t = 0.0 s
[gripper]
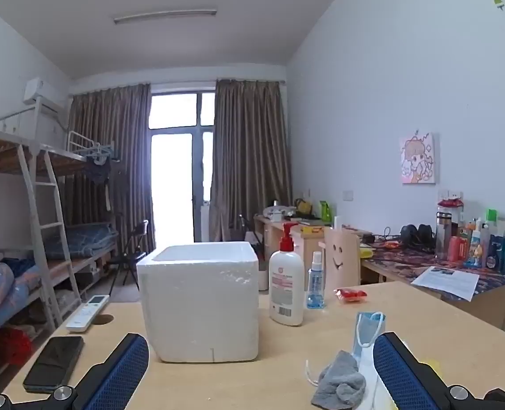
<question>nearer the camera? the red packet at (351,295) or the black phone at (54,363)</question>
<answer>the black phone</answer>
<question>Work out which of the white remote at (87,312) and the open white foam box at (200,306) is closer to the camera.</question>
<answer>the open white foam box</answer>
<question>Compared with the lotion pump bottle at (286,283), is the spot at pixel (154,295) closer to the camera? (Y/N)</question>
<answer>Y</answer>
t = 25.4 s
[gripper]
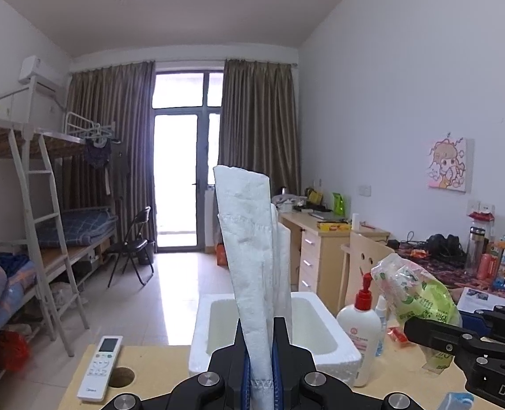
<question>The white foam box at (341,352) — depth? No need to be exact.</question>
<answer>roughly 0.24 m</answer>
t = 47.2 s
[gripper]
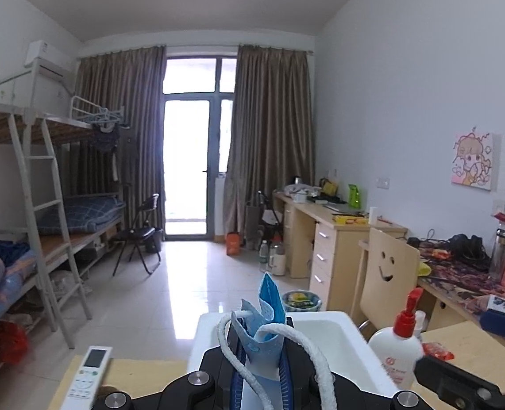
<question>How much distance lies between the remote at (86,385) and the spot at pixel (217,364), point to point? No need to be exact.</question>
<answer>roughly 0.38 m</answer>
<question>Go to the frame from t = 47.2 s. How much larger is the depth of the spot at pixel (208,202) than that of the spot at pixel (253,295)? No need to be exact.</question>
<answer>roughly 1.47 m</answer>
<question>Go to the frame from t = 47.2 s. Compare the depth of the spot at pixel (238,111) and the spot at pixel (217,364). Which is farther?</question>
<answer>the spot at pixel (238,111)</answer>
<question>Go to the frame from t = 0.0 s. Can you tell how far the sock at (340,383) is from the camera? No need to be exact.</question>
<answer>roughly 0.26 m</answer>
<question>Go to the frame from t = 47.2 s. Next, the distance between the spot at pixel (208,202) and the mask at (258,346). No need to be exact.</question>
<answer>roughly 3.63 m</answer>
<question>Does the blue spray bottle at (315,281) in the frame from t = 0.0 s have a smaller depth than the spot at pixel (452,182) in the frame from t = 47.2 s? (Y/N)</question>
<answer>Y</answer>
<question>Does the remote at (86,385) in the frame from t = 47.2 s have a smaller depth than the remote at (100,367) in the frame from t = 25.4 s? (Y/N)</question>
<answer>Y</answer>
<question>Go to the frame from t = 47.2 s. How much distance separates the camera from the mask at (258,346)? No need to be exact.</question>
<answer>roughly 0.08 m</answer>
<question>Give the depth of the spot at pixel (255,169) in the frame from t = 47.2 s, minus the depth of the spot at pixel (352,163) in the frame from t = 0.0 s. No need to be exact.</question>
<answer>1.28 m</answer>
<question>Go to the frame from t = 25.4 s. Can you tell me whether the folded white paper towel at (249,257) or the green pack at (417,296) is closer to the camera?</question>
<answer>the folded white paper towel</answer>
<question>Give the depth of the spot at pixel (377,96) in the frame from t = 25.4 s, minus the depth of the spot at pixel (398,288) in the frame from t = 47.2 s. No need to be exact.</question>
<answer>1.04 m</answer>
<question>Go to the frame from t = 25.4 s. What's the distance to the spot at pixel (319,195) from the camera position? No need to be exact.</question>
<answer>roughly 2.91 m</answer>
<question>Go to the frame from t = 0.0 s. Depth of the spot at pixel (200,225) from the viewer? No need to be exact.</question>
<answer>roughly 3.90 m</answer>
